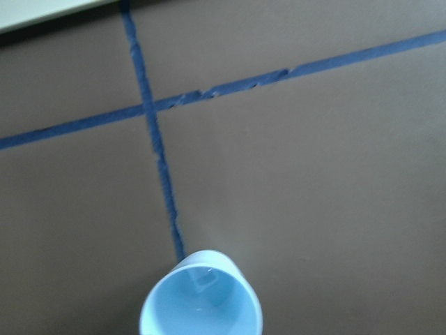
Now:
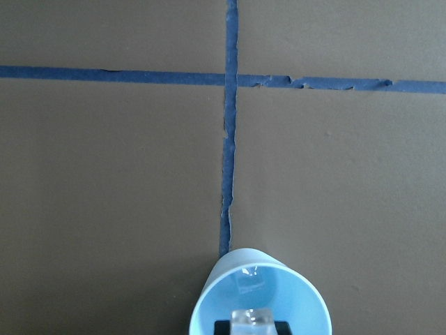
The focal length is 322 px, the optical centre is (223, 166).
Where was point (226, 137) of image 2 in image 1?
[157, 159]
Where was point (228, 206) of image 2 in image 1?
[174, 219]
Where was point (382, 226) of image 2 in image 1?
[315, 199]
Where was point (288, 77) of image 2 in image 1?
[198, 91]
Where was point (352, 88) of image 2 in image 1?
[257, 84]
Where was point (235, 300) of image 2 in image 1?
[201, 298]
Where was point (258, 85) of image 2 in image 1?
[174, 105]
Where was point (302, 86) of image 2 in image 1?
[213, 96]
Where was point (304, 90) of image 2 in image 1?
[215, 99]
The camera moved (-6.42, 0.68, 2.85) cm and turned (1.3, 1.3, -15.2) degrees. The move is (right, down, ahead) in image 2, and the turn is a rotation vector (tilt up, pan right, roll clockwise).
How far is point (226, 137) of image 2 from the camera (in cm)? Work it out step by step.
In image 1: (157, 159)
Lens distortion: small
Without the rotation = (157, 159) rotated by (-1.3, -1.3, 15.2) degrees = (153, 148)
Parallax in x = 153 - 226 = -73 px
Pixels from centre = 153 - 223 = -70 px
Depth = (focal length × move right - pixels from centre × move ahead) / parallax = (322 × (-6.42) - (-70) × 2.85) / (-73) = (-2067.24 - (-199.5)) / (-73) = -1867.74 / (-73) = 25.6 cm
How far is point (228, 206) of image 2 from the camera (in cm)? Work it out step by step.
In image 1: (174, 219)
Lens distortion: small
Without the rotation = (174, 219) rotated by (-1.3, -1.3, 15.2) degrees = (153, 211)
Parallax in x = 153 - 228 = -75 px
Pixels from centre = 153 - 223 = -70 px
Depth = (focal length × move right - pixels from centre × move ahead) / parallax = (322 × (-6.42) - (-70) × 2.85) / (-75) = (-2067.24 - (-199.5)) / (-75) = -1867.74 / (-75) = 24.9 cm
